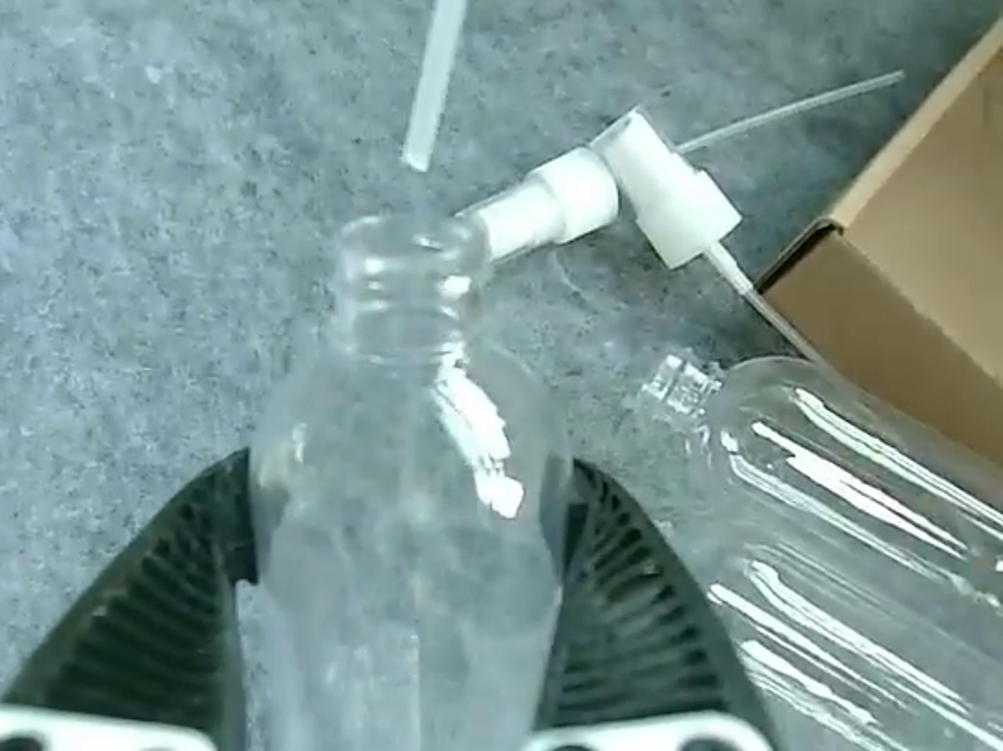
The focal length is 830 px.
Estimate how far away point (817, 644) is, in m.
0.202
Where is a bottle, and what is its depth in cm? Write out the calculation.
Location: (413, 459)
Edges: (252, 490), (569, 490)
Apparent size = 569 − 252 = 317 px
Physical size ≈ 4.7 cm
Distance = focal length × physical size / apparent size = 830 × 4.7 / 317 = 12.3 cm
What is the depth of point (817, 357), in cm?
23.0
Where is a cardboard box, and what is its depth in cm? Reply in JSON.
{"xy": [889, 283], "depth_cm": 19.7}
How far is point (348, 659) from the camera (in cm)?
13.1
